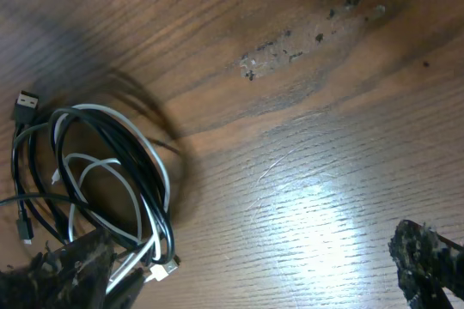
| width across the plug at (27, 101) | 0.018 m. |
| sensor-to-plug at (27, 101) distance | 0.226 m. |
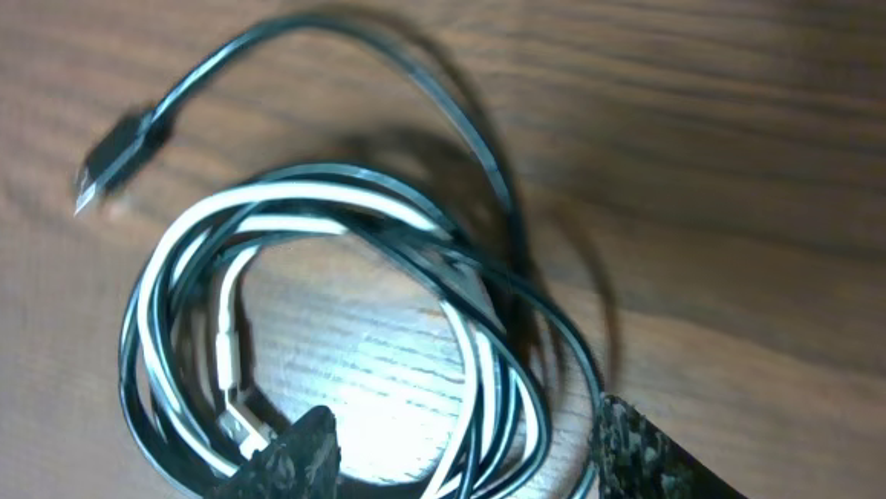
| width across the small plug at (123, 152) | 0.017 m. |
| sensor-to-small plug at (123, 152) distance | 0.171 m. |
